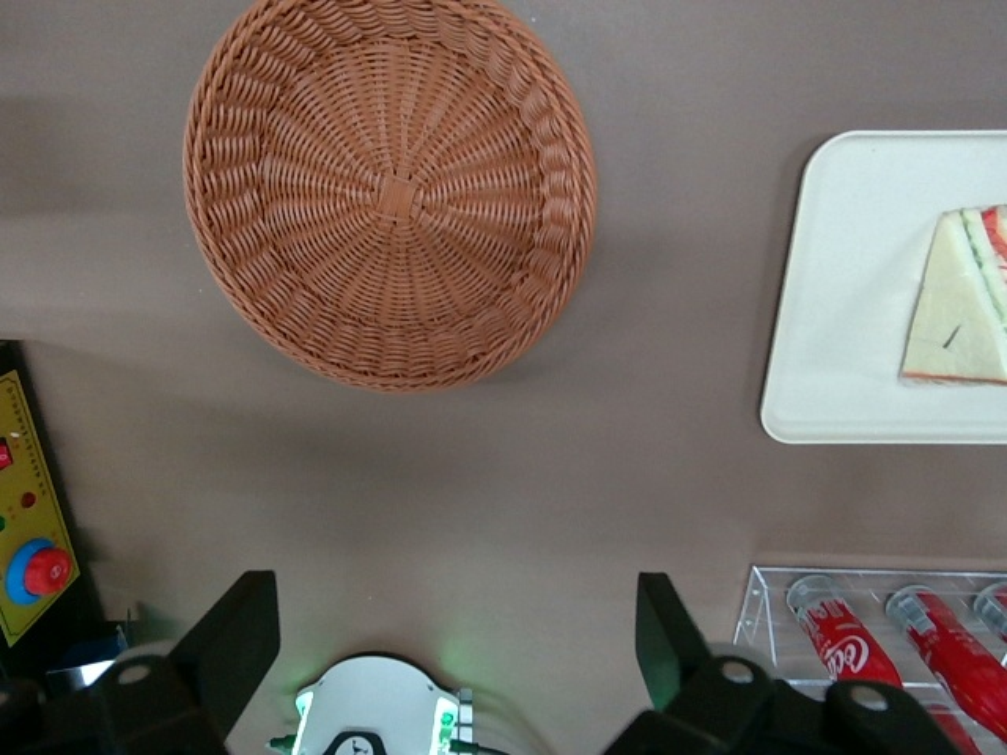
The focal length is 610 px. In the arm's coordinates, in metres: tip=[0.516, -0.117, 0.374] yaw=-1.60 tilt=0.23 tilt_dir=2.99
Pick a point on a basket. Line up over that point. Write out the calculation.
Basket: at (389, 164)
Going straight down, the gripper lands at: (501, 283)
Gap right in the image ≈ -0.084 m
Gap up in the image ≈ 0.092 m
Image right, in the arm's axes = (cos(yaw), sin(yaw)) = (cos(-1.60), sin(-1.60)) = (-0.029, -1.000)
Image up, in the arm's axes = (-sin(yaw), cos(yaw)) = (1.000, -0.029)
Move = gap right * image right + gap up * image up = -0.084 * (-0.029, -1.000) + 0.092 * (1.000, -0.029) = (0.094, 0.081) m
Target = tip + move = (0.516, -0.117) + (0.094, 0.081) = (0.610, -0.036) m
Distance to move = sqrt(0.094^2 + 0.081^2) = 0.124 m
Lined up to begin with (within 0.02 m)? 0.124 >= 0.02, so no
